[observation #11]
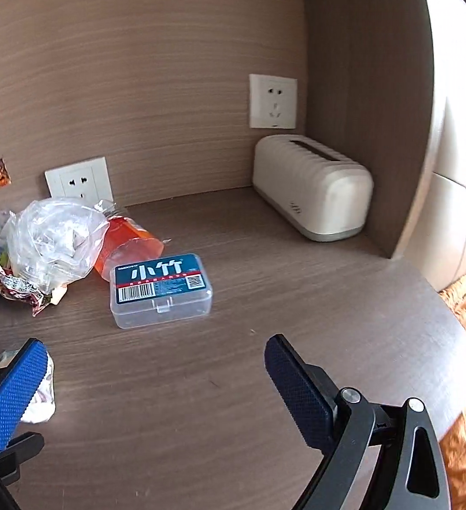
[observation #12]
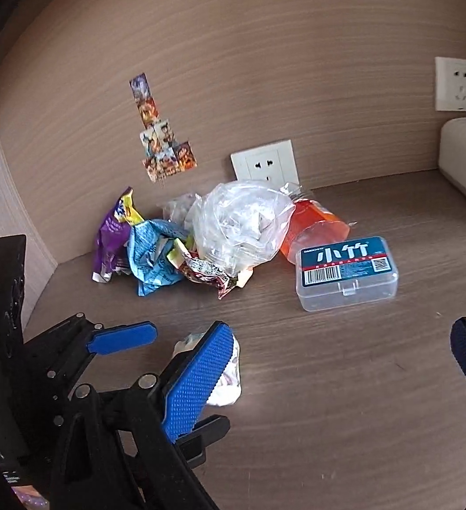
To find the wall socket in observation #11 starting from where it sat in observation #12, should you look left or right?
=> left
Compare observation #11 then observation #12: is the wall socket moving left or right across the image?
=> right
